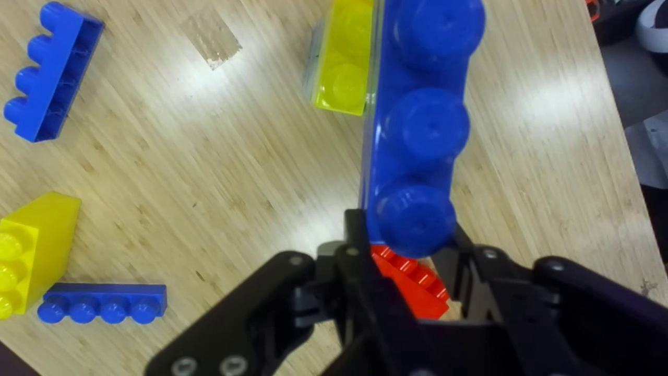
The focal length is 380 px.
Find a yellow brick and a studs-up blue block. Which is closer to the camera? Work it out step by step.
Yellow brick: pixel (38, 227), depth ≈ 34.0 cm
Studs-up blue block: pixel (80, 301), depth ≈ 41.8 cm
Depths: 34.0 < 41.8
Closer to the camera: yellow brick
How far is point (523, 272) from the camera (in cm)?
12.3
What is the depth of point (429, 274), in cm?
45.9
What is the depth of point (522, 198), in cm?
46.7
